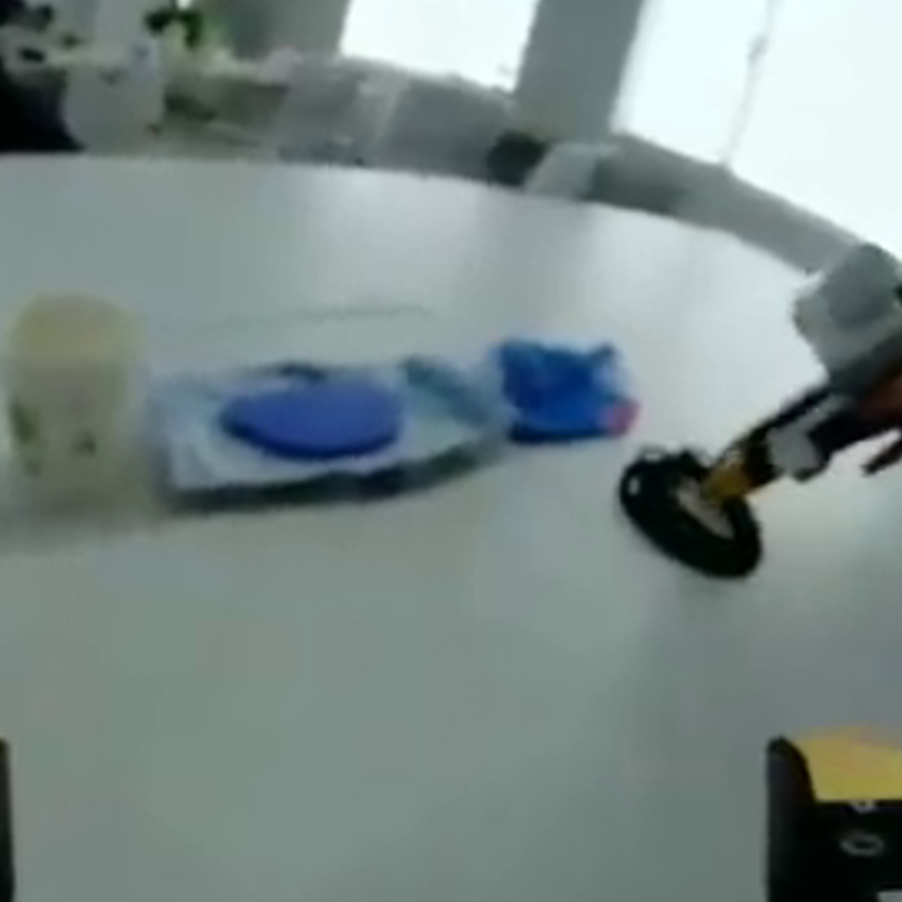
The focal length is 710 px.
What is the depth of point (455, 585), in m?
0.325
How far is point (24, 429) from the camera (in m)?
0.280
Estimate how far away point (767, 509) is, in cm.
46.0
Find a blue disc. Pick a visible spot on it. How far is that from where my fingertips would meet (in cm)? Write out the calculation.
Where the fingertips would meet: pixel (370, 721), depth ≈ 12.4 cm
Blue disc: pixel (323, 419), depth ≈ 40.1 cm
Ahead = object depth − fingertip depth = 40.1 − 12.4 = 27.7 cm
Right of the fingertips ≈ -3.2 cm
Down from the fingertips ≈ -6.8 cm
Distance = √(ahead² + right² + down²) = √(27.7² + (-3.2)² + (-6.8)²) = 28.7 cm
